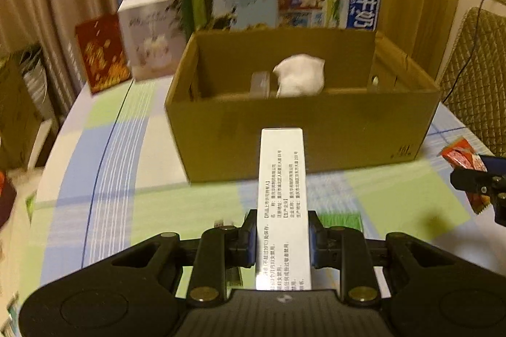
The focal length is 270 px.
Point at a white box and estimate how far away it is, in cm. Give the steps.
Position in the image: (282, 195)
Edge pixels: (257, 210), (307, 209)
Apparent size = sqrt((307 - 257)^2 + (210 - 209)^2) = 50 px
Real size: about 2.6 cm
Distance from the camera = focal length * real size / apparent size = 270 * 2.6 / 50 = 14.0 cm
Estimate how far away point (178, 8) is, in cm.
46.7
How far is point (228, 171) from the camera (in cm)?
34.5
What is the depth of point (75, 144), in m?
0.40
